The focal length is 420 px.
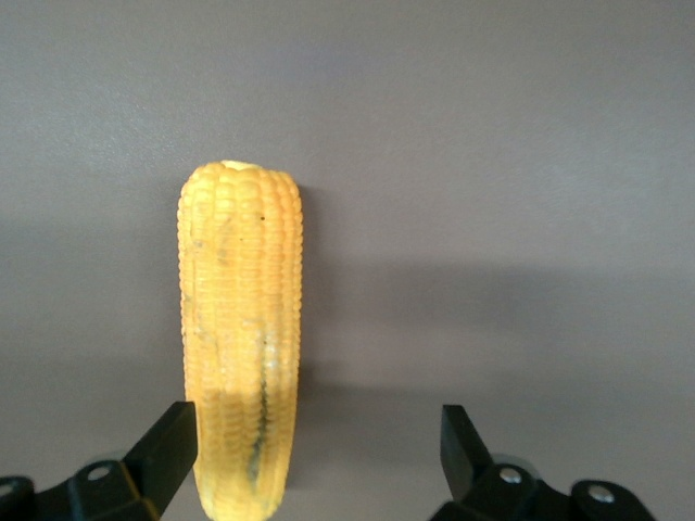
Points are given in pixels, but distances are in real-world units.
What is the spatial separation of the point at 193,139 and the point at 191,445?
13.0 centimetres

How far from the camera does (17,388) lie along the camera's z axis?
20.2 cm

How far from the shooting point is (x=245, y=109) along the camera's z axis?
7.52 inches

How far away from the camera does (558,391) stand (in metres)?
0.22

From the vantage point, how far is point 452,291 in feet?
0.68

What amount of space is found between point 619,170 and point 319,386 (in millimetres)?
182

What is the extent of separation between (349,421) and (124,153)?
0.17m

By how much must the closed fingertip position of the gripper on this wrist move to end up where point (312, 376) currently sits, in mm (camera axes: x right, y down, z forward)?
(-8, -3, 45)

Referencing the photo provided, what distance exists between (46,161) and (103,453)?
0.14m

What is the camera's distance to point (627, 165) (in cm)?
20.4

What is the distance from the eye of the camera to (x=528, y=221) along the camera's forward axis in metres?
0.20

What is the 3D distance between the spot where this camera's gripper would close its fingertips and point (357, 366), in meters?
0.05

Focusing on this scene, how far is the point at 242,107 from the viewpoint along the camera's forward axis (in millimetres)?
191

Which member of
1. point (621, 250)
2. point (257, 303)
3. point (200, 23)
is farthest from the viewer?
point (621, 250)

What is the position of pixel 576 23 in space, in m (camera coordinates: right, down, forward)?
(0.105, -0.111, 0.194)

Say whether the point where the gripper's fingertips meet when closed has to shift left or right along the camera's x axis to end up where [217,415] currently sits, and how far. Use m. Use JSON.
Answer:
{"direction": "left", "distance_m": 0.040}

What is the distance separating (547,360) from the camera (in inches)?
8.44

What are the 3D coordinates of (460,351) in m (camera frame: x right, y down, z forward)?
(0.056, 0.045, 0.211)

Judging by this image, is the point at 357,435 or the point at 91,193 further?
the point at 357,435

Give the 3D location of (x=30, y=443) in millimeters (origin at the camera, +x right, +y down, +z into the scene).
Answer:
(-158, 90, 206)

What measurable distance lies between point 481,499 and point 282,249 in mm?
103

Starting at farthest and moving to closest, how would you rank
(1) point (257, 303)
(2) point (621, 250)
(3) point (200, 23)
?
(2) point (621, 250), (3) point (200, 23), (1) point (257, 303)

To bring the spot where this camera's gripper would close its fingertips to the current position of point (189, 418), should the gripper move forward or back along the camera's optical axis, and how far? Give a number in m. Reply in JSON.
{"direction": "back", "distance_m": 0.019}

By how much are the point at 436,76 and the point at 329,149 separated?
0.06 metres

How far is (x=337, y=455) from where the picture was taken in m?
0.21

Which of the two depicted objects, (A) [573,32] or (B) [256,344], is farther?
(A) [573,32]

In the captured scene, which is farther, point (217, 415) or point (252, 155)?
point (252, 155)
